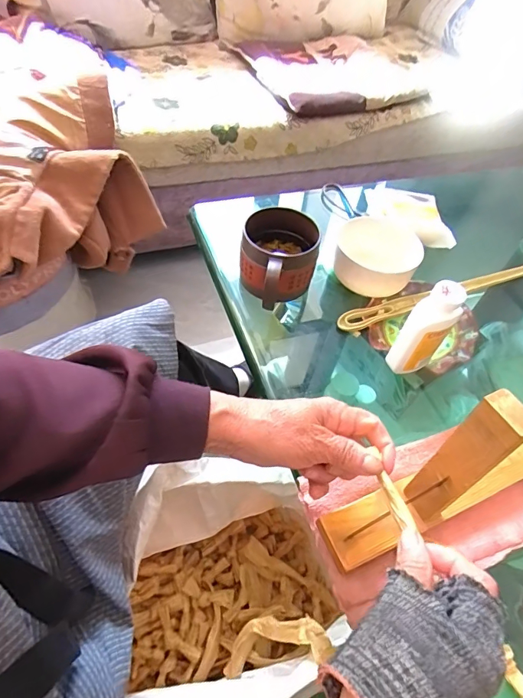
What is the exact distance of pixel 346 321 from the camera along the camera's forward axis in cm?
52.7

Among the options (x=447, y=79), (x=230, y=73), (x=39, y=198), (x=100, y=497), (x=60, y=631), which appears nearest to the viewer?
(x=60, y=631)

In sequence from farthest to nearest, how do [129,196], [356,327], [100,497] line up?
1. [129,196]
2. [356,327]
3. [100,497]

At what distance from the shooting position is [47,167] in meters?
0.704

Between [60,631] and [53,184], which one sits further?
[53,184]

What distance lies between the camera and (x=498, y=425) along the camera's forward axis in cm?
26.2

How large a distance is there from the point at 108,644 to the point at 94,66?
3.741 feet

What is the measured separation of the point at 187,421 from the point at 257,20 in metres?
1.315

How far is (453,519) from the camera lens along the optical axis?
389 millimetres

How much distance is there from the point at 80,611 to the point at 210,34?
4.613 ft

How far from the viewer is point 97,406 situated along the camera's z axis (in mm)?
295

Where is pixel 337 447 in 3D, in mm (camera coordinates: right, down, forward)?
(56, 73, 317)

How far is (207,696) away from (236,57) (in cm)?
133.9

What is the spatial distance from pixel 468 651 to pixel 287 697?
319mm

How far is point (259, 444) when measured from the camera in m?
0.311

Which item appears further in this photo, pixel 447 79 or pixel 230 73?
pixel 447 79

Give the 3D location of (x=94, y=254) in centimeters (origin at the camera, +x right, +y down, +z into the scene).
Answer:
(-31.0, -17.6, 79.3)

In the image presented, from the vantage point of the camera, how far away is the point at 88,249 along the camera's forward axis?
0.776m

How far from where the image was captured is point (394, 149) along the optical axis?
111.2 cm

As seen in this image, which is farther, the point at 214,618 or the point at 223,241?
the point at 223,241

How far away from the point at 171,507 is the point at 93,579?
176 mm

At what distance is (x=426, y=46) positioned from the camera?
54.50 inches

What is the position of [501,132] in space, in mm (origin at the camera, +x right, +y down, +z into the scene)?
(659, -593, 1164)
